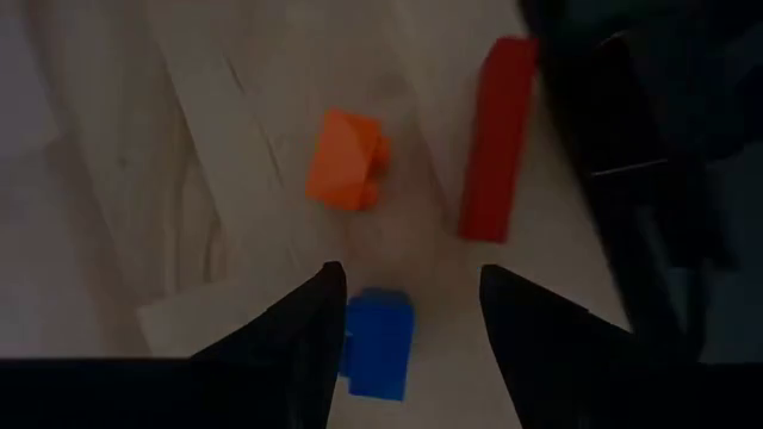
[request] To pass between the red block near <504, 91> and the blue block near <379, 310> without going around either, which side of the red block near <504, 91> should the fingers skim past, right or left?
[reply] left
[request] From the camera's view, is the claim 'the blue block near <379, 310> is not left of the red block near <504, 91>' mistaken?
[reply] yes
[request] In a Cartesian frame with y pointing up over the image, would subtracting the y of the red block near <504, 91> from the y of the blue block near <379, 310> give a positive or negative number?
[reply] negative
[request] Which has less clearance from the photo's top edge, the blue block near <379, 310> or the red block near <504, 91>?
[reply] the red block
